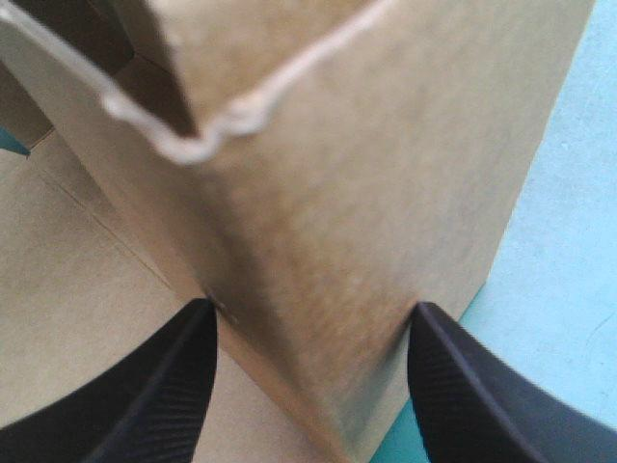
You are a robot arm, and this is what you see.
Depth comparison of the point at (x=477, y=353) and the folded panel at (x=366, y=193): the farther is the point at (x=477, y=353).
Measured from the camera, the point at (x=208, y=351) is 11 cm away.
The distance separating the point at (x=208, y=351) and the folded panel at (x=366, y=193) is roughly 6 cm.
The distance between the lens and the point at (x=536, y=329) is 20 cm.
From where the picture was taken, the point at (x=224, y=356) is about 23 cm away.
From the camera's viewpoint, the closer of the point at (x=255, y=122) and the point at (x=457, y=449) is the point at (x=255, y=122).
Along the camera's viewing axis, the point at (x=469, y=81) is 8 cm out.
